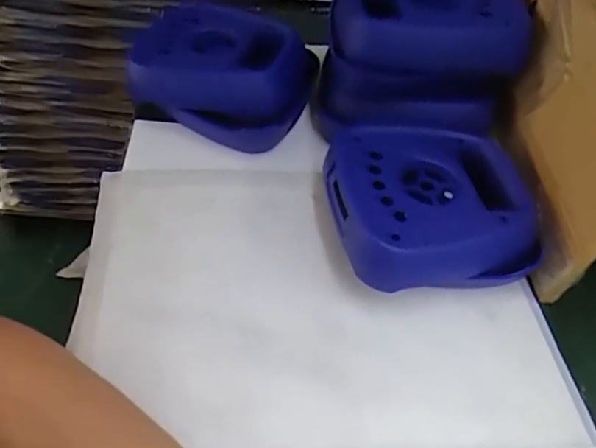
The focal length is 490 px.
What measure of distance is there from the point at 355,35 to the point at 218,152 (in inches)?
7.35

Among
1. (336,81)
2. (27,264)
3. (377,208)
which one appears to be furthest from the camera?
(27,264)

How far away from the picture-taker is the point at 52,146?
116.0 centimetres

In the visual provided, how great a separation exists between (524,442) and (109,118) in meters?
1.05

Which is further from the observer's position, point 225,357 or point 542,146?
point 542,146

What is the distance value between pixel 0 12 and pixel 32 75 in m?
0.16

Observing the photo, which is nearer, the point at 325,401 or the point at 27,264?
the point at 325,401

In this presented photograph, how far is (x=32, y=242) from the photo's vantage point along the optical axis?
1.36 metres

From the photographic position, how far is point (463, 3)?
1.650ft

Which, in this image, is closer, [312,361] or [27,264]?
[312,361]

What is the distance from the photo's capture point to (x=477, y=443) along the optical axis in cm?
36.6

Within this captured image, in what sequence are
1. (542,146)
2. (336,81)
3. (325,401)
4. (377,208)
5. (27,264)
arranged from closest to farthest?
(325,401) < (377,208) < (542,146) < (336,81) < (27,264)

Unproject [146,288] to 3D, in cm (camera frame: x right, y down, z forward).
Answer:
(-12.6, 5.3, 40.6)

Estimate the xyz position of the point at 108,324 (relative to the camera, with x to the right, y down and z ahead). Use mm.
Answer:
(-149, 79, 386)

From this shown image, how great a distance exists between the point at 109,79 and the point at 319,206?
752 mm

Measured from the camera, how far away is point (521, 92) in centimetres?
50.1

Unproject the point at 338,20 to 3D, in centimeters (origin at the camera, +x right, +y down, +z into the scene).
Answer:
(4.6, -23.0, 55.6)

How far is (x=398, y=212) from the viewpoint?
41.5 cm

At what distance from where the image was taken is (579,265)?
407 mm

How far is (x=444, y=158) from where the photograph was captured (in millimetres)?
461

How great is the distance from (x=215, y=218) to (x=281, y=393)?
17.8 cm

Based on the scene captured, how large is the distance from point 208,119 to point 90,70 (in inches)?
25.76

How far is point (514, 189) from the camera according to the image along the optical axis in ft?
1.47
